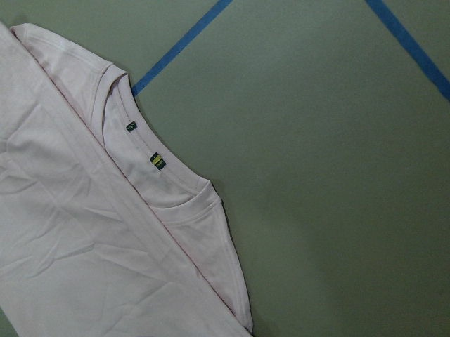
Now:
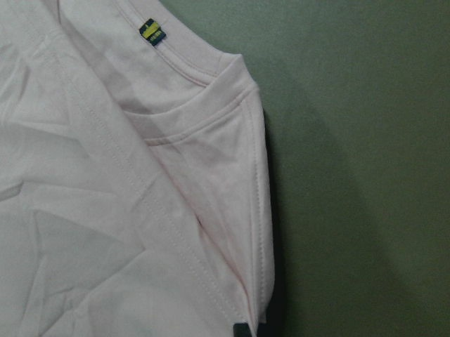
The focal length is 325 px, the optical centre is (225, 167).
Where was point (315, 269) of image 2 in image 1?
[271, 325]
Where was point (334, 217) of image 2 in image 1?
[281, 298]
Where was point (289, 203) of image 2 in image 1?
[256, 288]
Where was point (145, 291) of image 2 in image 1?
[178, 326]
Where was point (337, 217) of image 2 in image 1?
[283, 299]
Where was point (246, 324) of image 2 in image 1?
out of view
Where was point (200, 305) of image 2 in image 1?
out of view
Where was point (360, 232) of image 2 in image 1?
[295, 308]
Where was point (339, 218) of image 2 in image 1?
[284, 299]
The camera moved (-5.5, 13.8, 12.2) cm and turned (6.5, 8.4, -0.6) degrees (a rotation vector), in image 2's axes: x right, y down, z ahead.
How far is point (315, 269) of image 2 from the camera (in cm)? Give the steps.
In image 1: (271, 325)
Lens distortion: small
Without the rotation = (271, 325) rotated by (-6.5, -8.4, 0.6) degrees = (222, 372)
Disparity in y = 372 - 269 = 103 px
Pixels from centre = 372 - 167 = 205 px
Depth = (focal length * move down - pixels from centre * move ahead) / disparity = (325 * 13.8 - 205 * 12.2) / 103 = (4485 - 2501) / 103 = 1984 / 103 = 19.3 cm
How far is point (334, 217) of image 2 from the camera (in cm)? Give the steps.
In image 1: (281, 298)
Lens distortion: small
Without the rotation = (281, 298) rotated by (-6.5, -8.4, 0.6) degrees = (233, 341)
Disparity in y = 341 - 217 = 124 px
Pixels from centre = 341 - 167 = 174 px
Depth = (focal length * move down - pixels from centre * move ahead) / disparity = (325 * 13.8 - 174 * 12.2) / 124 = (4485 - 2122.8) / 124 = 2362.2 / 124 = 19.0 cm
